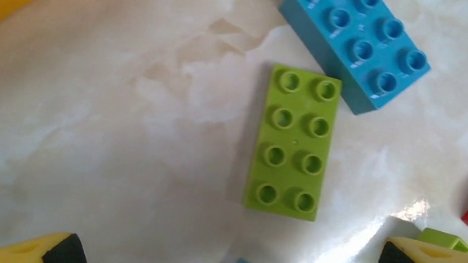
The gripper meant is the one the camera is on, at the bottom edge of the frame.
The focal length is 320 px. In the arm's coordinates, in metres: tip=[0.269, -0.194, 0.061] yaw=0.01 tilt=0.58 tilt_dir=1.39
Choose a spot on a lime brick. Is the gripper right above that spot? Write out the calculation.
Lime brick: pixel (295, 132)
Where the gripper would land: (216, 224)
Gap right in the picture ≈ 0.032 m
Gap up in the picture ≈ 0.041 m
Picture right, in the arm's axes = (cos(yaw), sin(yaw)) = (cos(0.01), sin(0.01)) = (1.000, 0.010)
Picture up, in the arm's axes = (-sin(yaw), cos(yaw)) = (-0.010, 1.000)
Move = gap right · picture right + gap up · picture up = 0.032 · (1.000, 0.010) + 0.041 · (-0.010, 1.000) = (0.032, 0.041) m
New position = tip + move = (0.269, -0.194) + (0.032, 0.041) = (0.301, -0.153) m
Length of the move = √(0.032² + 0.041²) = 0.052 m
Lined up (within 0.02 m)? 0.052 ≥ 0.02, so no
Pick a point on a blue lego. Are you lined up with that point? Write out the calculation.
Blue lego: pixel (336, 13)
Where the gripper would land: (216, 224)
Gap right in the picture ≈ 0.047 m
Gap up in the picture ≈ 0.089 m
Picture right, in the arm's axes = (cos(yaw), sin(yaw)) = (cos(0.01), sin(0.01)) = (1.000, 0.010)
Picture up, in the arm's axes = (-sin(yaw), cos(yaw)) = (-0.010, 1.000)
Move = gap right · picture right + gap up · picture up = 0.047 · (1.000, 0.010) + 0.089 · (-0.010, 1.000) = (0.046, 0.089) m
New position = tip + move = (0.269, -0.194) + (0.046, 0.089) = (0.315, -0.105) m
Length of the move = √(0.046² + 0.089²) = 0.100 m
Lined up (within 0.02 m)? 0.100 ≥ 0.02, so no
